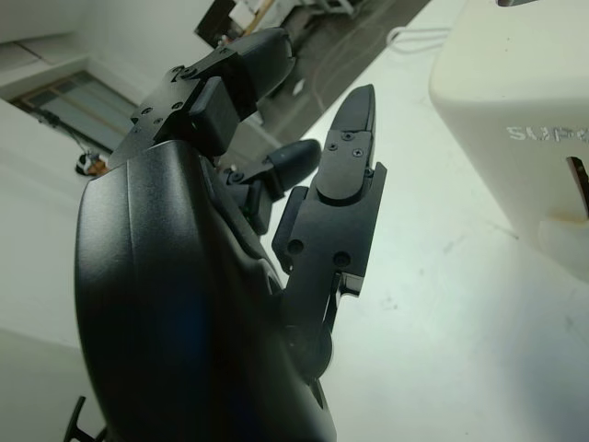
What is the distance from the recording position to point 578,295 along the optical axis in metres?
0.160

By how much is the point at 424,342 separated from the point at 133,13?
3942 mm

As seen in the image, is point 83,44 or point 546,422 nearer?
point 546,422

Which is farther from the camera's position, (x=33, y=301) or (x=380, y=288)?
(x=33, y=301)

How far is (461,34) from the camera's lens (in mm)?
118

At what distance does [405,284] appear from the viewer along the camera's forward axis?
24.3 centimetres

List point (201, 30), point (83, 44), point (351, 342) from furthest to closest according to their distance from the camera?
point (83, 44) > point (201, 30) > point (351, 342)

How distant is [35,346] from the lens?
4.347ft

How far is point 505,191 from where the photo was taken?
0.136 m

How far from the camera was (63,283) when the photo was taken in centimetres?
159.4

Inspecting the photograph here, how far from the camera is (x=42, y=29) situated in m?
2.606

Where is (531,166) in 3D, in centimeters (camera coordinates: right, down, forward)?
(9.3, -1.8, 10.3)

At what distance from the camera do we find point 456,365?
0.623 ft

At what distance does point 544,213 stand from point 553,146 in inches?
2.26

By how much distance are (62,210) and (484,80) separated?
235.7cm

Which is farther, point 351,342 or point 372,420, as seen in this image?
point 351,342

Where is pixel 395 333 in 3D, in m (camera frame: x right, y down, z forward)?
(0.091, 0.101, 0.230)

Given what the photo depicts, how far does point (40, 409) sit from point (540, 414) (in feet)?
5.943

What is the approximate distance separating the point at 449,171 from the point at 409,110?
0.402 feet

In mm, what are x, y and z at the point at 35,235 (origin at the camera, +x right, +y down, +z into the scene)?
(-1519, 129, 1627)

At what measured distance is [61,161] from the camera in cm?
204.0

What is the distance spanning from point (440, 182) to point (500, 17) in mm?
183

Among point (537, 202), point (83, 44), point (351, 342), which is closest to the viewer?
point (537, 202)
